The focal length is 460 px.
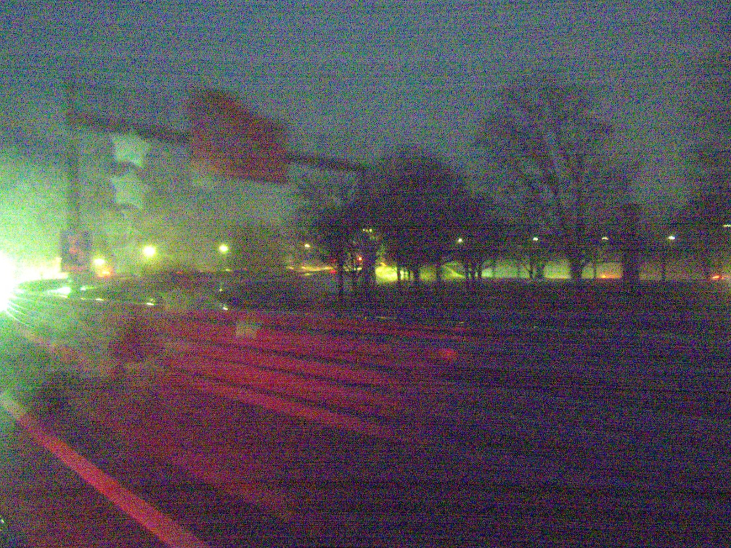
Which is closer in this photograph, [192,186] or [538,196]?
[192,186]

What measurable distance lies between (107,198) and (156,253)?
2.10 metres

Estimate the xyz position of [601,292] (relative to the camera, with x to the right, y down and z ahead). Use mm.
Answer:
(24822, 1847, 49673)

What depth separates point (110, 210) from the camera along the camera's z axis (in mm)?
13409

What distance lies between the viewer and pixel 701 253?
19.9 m

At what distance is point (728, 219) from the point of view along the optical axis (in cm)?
1777

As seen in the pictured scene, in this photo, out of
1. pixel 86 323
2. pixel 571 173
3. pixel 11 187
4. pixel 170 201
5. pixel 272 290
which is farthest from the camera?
pixel 272 290

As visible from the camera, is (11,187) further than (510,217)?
No

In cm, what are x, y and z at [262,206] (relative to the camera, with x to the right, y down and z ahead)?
(-401, -254, 1744)

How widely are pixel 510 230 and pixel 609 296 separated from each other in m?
13.7

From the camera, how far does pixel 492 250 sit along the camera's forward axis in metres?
29.3

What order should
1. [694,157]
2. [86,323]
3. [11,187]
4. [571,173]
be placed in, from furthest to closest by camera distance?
1. [571,173]
2. [694,157]
3. [11,187]
4. [86,323]

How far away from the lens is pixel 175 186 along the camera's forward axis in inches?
612

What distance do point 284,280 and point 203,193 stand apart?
178 ft

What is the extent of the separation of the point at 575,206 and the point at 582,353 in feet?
123

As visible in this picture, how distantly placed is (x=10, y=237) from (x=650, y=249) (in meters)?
31.0

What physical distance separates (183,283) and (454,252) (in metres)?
42.8

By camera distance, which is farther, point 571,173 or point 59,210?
point 571,173

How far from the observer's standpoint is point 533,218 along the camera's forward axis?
38.1 meters

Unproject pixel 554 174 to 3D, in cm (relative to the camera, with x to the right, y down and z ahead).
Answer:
(1594, -816, 3955)

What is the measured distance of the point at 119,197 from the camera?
43.8 feet

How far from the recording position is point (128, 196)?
13.5 metres

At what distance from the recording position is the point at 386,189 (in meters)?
31.2
